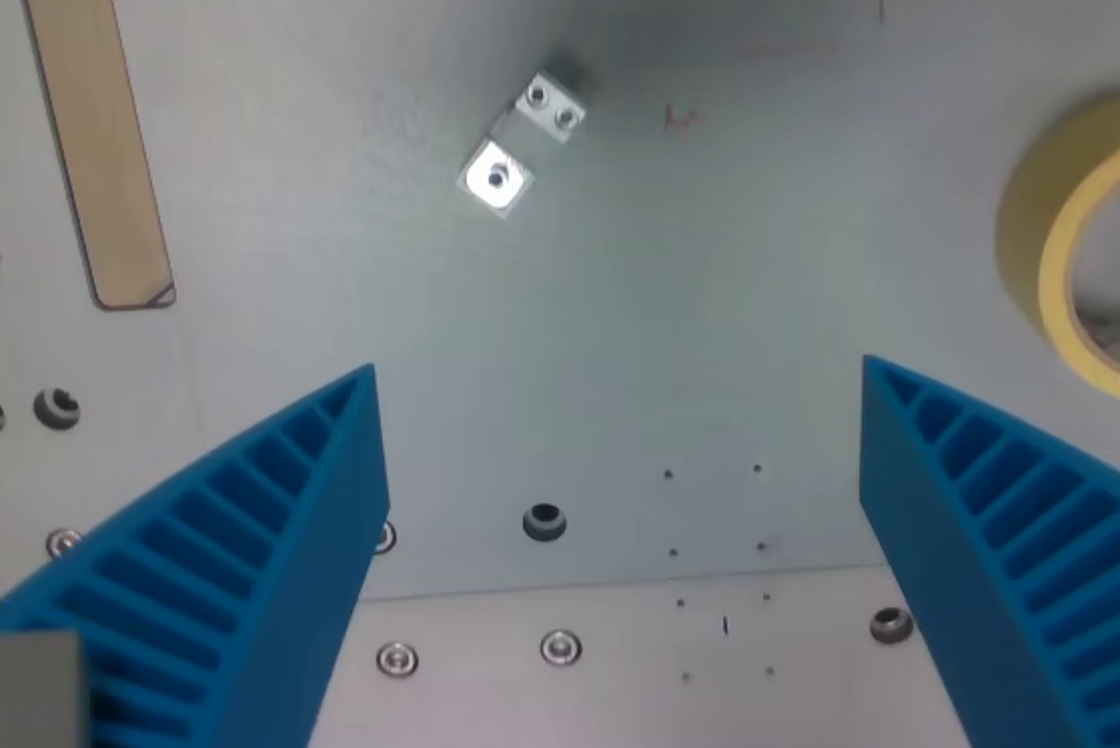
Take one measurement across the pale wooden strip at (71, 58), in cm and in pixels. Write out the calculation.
Actual span ≈ 3.2 cm
Edges: (38, 66), (122, 48)
Span in pixels = √((122 - 38)² + (66 - 48)²) = 86 px
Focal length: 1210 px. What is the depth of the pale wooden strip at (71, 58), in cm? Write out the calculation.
Distance = focal length · actual span / span in pixels = 1210 · 3.2 / 86 = 45.0 cm
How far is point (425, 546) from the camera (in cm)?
51.4
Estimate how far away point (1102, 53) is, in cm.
43.7
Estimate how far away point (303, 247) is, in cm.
46.4
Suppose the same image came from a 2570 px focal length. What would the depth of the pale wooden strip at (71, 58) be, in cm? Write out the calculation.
Distance = focal length · actual span / span in pixels = 2570 · 3.2 / 86 = 95.6 cm
